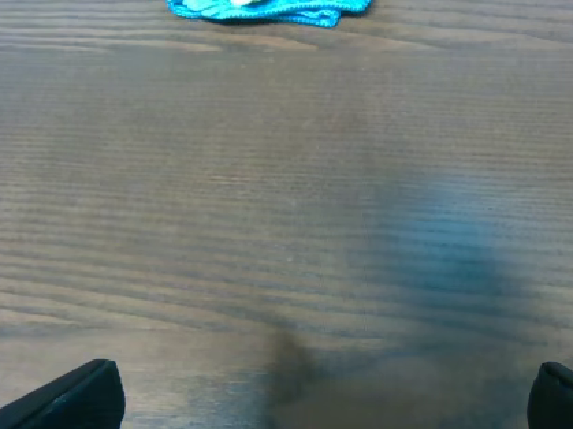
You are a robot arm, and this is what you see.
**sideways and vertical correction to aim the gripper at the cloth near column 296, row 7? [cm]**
Left: 1.6cm; up: 7.4cm.

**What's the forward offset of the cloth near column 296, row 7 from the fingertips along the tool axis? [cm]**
23.6cm.

